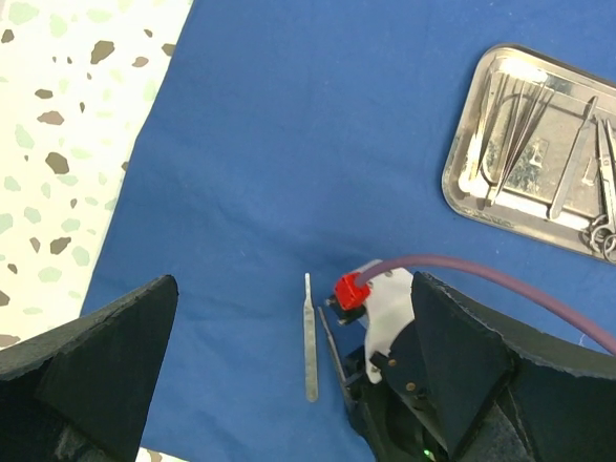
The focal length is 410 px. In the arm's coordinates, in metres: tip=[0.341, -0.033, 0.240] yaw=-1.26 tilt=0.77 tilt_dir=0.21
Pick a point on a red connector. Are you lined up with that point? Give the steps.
Red connector: pixel (351, 296)
Spot straight below the gripper: (278, 222)
Gap right in the picture ≈ 0.048 m
Gap up in the picture ≈ -0.043 m
Picture right, in the arm's axes = (cos(yaw), sin(yaw)) = (cos(-1.26), sin(-1.26)) = (0.306, -0.952)
Picture up, in the arm's axes = (-sin(yaw), cos(yaw)) = (0.952, 0.306)
Move = gap right × picture right + gap up × picture up = 0.048 × (0.306, -0.952) + (-0.043) × (0.952, 0.306) = (-0.026, -0.059) m
New position = tip + move = (0.341, -0.033) + (-0.026, -0.059) = (0.315, -0.092) m
Length of the move = √((-0.026)² + (-0.059)²) = 0.064 m
Lined up (within 0.02 m)? 0.064 ≥ 0.02, so no
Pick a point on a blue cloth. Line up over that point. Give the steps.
Blue cloth: pixel (293, 146)
Spot straight below the gripper: (278, 222)
Gap right in the picture ≈ 0.013 m
Gap up in the picture ≈ 0.068 m
Picture right, in the arm's axes = (cos(yaw), sin(yaw)) = (cos(-1.26), sin(-1.26)) = (0.306, -0.952)
Picture up, in the arm's axes = (-sin(yaw), cos(yaw)) = (0.952, 0.306)
Move = gap right × picture right + gap up × picture up = 0.013 × (0.306, -0.952) + 0.068 × (0.952, 0.306) = (0.069, 0.008) m
New position = tip + move = (0.341, -0.033) + (0.069, 0.008) = (0.410, -0.025) m
Length of the move = √(0.069² + 0.008²) = 0.069 m
Lined up already (within 0.02 m)? 0.069 ≥ 0.02, so no
